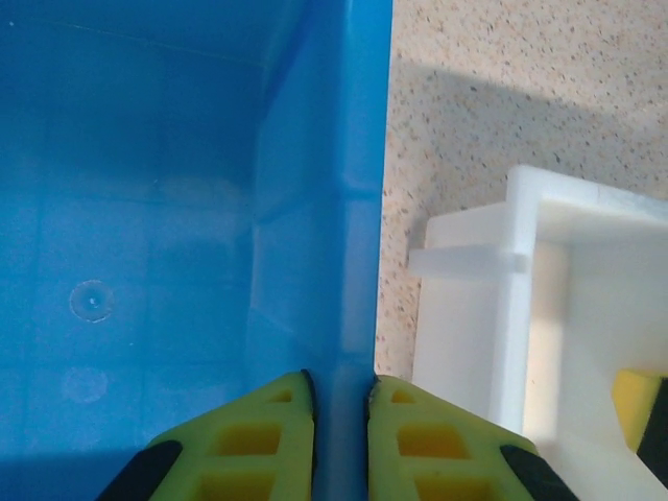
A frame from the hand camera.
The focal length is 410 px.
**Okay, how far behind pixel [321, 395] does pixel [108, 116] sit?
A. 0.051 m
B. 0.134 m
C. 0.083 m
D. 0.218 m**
C.

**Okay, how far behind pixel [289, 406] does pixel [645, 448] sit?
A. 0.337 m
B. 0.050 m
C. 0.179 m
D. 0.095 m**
D.

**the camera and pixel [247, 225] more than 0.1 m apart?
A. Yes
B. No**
A.

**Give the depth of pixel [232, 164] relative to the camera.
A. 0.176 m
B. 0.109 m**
A.

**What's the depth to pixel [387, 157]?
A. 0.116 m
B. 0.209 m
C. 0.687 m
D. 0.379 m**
B.

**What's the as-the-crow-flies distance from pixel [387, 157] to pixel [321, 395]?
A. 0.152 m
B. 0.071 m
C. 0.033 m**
A.

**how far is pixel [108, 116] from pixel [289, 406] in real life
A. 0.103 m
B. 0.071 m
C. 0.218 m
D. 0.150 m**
D.

